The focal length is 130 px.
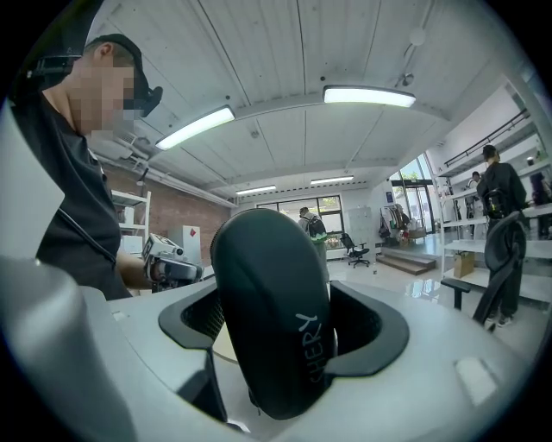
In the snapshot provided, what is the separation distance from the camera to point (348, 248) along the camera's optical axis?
3.94 m

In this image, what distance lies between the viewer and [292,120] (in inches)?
69.98

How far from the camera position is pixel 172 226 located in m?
2.53

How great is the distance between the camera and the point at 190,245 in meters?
2.38

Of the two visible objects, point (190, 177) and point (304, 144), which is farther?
point (190, 177)

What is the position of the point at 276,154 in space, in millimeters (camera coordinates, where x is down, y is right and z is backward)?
(-1392, -17, -2732)

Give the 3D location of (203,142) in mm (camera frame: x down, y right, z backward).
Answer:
(-1354, -1329, -1957)

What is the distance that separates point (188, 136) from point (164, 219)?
1.98m

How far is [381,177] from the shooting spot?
367.6 centimetres

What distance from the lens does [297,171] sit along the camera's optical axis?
328.4cm

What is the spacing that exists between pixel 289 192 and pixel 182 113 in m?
4.45

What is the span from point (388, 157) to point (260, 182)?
3886 millimetres

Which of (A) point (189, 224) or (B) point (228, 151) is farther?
(A) point (189, 224)

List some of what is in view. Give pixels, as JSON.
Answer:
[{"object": "black rounded plastic computer mouse", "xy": [272, 320]}]

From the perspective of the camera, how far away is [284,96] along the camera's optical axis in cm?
133.4

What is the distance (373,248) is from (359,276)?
6.383 feet

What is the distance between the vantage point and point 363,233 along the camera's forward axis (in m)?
4.17
